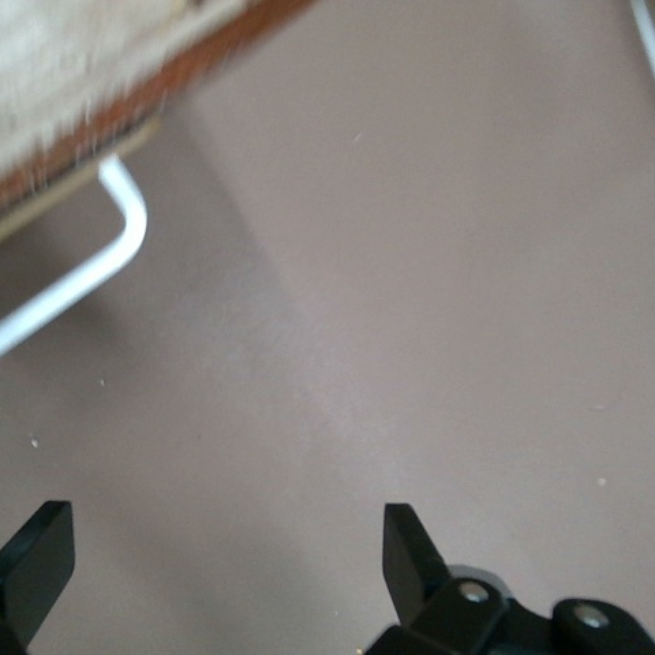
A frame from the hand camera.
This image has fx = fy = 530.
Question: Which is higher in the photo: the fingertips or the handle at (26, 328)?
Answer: the handle at (26, 328)

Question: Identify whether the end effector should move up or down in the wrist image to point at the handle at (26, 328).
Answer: up

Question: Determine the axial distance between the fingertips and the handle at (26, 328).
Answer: 0.157 meters

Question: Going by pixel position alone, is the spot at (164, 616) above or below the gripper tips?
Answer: below

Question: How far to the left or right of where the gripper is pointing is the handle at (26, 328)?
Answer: 0.131 meters to the left

